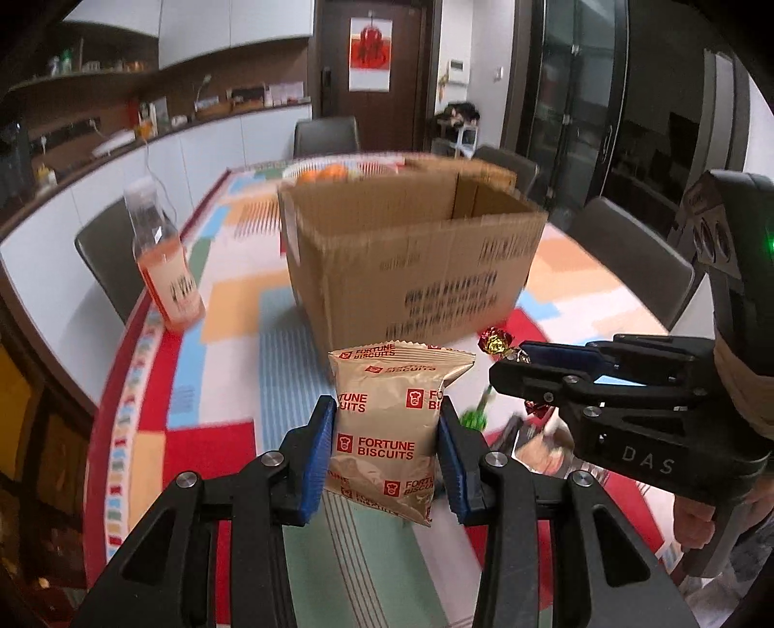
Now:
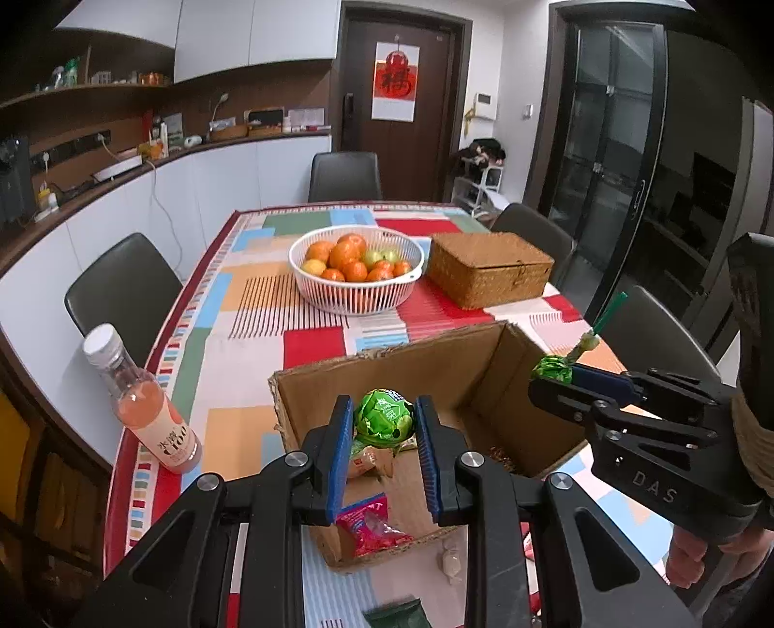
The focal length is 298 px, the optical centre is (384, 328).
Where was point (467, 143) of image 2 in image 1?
[442, 107]
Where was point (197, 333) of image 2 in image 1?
[202, 241]
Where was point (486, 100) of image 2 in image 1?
[459, 66]
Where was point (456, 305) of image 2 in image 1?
hidden
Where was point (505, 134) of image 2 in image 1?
[478, 96]
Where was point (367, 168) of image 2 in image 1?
[347, 132]
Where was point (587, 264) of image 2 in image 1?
[567, 214]
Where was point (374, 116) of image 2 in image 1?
[351, 87]
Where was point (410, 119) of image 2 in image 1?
[386, 88]
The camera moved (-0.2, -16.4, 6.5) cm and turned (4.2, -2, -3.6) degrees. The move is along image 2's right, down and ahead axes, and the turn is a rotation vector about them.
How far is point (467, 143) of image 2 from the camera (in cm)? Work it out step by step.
Same point in image 1: (442, 107)
Lens distortion: too large to triangulate
Estimated depth ~ 194.7 cm
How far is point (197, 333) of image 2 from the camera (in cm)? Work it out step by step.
Same point in image 1: (202, 241)
Lens distortion: too large to triangulate
Estimated depth ~ 44.5 cm
